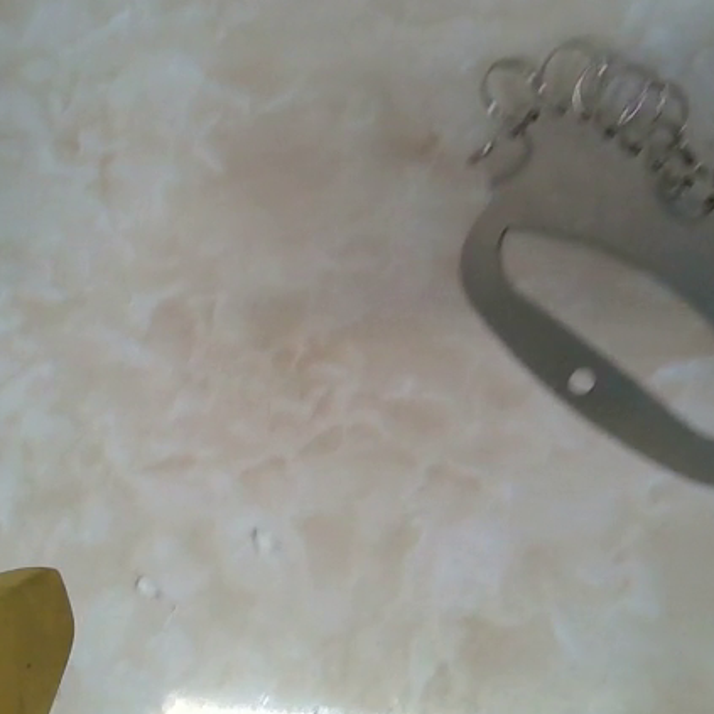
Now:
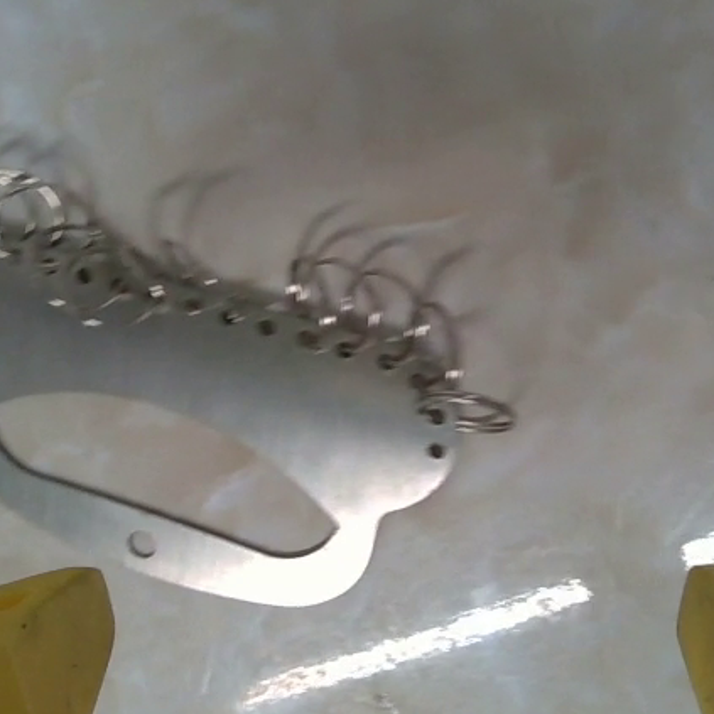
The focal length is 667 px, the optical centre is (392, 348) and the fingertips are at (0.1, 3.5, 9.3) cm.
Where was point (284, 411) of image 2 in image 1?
out of view
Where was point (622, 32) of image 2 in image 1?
out of view
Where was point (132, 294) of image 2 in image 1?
[691, 195]
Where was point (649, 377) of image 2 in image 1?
out of view
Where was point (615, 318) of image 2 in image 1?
out of view
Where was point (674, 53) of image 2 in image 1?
out of view
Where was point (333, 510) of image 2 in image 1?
out of view
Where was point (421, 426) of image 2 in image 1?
out of view
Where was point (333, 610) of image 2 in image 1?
out of view
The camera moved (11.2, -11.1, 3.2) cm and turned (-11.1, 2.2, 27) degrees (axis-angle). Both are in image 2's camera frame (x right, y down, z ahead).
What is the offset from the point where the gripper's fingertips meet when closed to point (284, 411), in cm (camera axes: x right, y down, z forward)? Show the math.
In image 1: out of view, so can't triangulate
Depth ≈ 16.8 cm
Right of the camera = (x - centre x) * depth / focal length = (284 - 392) * 16.8 / 667 = -2.7 cm
Down from the camera = (y - centre y) * depth / focal length = (411 - 348) * 16.8 / 667 = 1.6 cm
From the fingertips = (right, down, depth) - fingertips = (-2.7, 1.6, 16.8) - (0.1, 3.5, 9.3) = (-2.8, -1.9, 7.5) cm
Would closing now pinch that exact spot? no
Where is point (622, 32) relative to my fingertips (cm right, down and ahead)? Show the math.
In image 1: out of view, so can't triangulate
Depth ≈ 13.7 cm
Right of the camera = (x - centre x) * depth / focal length = (622 - 392) * 13.7 / 667 = 4.7 cm
Down from the camera = (y - centre y) * depth / focal length = (32 - 348) * 13.7 / 667 = -6.5 cm
From the fingertips = (right, down, depth) - fingertips = (4.7, -6.5, 13.7) - (0.1, 3.5, 9.3) = (4.6, -10.0, 4.4) cm
Would closing now pinch that exact spot? no
